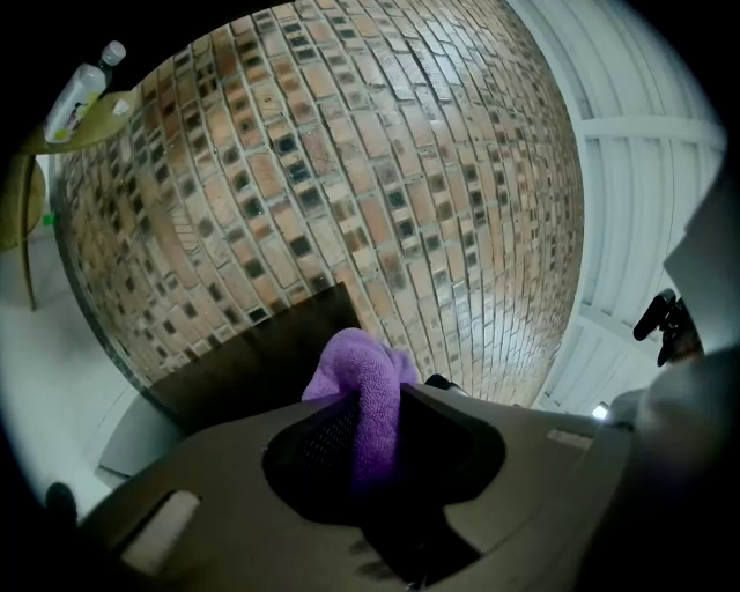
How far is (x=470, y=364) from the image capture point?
701 millimetres

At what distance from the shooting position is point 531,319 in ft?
2.406

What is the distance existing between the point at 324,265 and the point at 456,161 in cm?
43.9

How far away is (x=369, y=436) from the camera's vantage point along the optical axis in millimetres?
82

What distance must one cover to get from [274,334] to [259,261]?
17.1cm

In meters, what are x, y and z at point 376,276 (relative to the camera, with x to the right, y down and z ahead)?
(0.002, -0.052, 0.438)

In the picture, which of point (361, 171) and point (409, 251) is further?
point (409, 251)

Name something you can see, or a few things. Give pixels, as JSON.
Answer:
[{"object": "cloth", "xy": [353, 353]}]

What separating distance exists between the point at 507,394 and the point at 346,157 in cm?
166.2

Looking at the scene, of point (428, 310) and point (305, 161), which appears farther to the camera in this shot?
point (428, 310)

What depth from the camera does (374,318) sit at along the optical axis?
1.581ft

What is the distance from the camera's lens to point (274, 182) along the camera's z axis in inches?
11.79

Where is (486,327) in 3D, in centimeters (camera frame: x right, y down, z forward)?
(44.7, 12.3, 63.3)

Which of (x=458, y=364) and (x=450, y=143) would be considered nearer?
(x=450, y=143)

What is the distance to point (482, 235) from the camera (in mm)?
470

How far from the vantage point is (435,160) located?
35.8 cm

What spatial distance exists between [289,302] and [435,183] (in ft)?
1.542

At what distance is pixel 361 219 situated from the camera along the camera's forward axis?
0.376 meters
